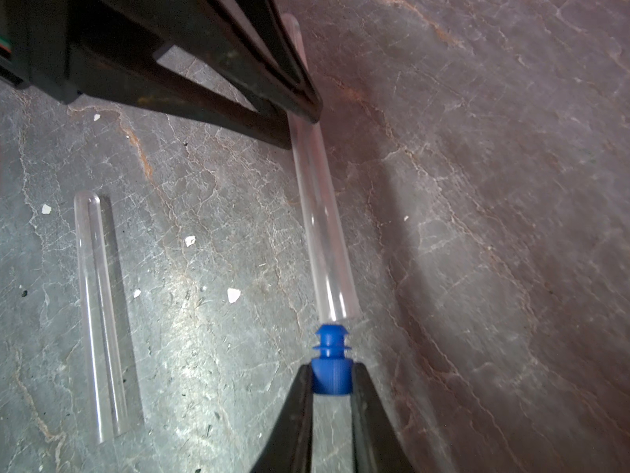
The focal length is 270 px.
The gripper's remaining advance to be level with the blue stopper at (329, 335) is 0.2 inches.
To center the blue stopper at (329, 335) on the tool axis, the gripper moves 0.0 inches left and 0.6 inches up.
